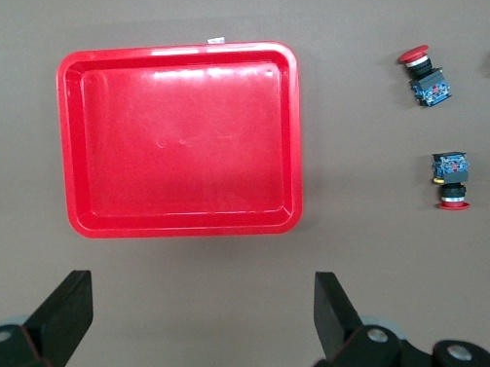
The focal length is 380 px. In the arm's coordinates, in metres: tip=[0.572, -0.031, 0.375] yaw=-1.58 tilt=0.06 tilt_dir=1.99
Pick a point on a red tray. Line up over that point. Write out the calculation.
Red tray: at (181, 137)
Where the gripper would land: (236, 150)
Error right in the picture ≈ -0.078 m
Error up in the picture ≈ 0.019 m
Picture right, in the arm's axes = (cos(yaw), sin(yaw)) = (cos(-1.58), sin(-1.58)) = (-0.009, -1.000)
Picture up, in the arm's axes = (-sin(yaw), cos(yaw)) = (1.000, -0.009)
Move = error right × picture right + error up × picture up = -0.078 × (-0.009, -1.000) + 0.019 × (1.000, -0.009) = (0.020, 0.078) m
New position = tip + move = (0.572, -0.031) + (0.020, 0.078) = (0.592, 0.047) m
Distance to move = √(0.020² + 0.078²) = 0.081 m
Lined up already (within 0.02 m)? 0.081 ≥ 0.02, so no
